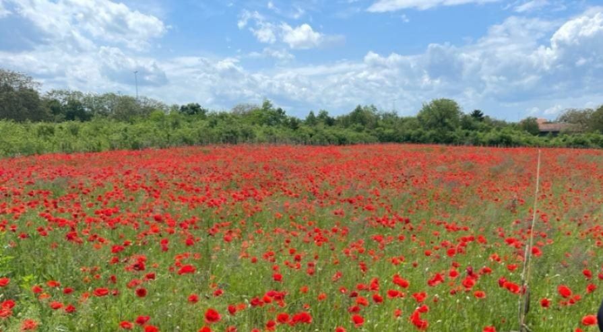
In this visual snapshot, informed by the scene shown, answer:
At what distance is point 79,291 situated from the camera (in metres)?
3.33

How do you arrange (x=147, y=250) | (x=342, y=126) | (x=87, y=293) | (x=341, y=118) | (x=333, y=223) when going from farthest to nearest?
(x=341, y=118), (x=342, y=126), (x=333, y=223), (x=147, y=250), (x=87, y=293)

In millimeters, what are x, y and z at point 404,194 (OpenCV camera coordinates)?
(1797, 493, 7996)

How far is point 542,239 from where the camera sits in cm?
521

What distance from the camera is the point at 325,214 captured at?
6.32 meters

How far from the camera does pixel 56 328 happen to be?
2467 mm

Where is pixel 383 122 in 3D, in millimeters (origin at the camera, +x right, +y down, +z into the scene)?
(8042, -4254, 45250)

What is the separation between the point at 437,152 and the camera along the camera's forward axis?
20.7m

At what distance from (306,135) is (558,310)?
1075 inches

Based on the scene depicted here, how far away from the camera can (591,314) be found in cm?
335

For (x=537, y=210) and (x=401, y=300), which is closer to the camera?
(x=401, y=300)

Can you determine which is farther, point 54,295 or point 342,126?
point 342,126

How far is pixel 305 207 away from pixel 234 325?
3818 mm

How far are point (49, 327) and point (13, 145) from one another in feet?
58.3

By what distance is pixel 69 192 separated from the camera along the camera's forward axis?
6.76 m

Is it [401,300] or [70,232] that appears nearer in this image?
[401,300]

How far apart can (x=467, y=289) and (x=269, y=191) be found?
536 centimetres

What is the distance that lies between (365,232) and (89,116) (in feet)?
225

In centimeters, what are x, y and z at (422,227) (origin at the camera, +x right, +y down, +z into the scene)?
(144, 74, 546)

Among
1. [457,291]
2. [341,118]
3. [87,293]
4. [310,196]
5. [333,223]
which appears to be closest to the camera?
[87,293]

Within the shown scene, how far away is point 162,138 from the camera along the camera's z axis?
22500 millimetres

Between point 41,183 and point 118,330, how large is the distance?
5831 mm

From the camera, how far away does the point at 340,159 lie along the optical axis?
51.9 ft
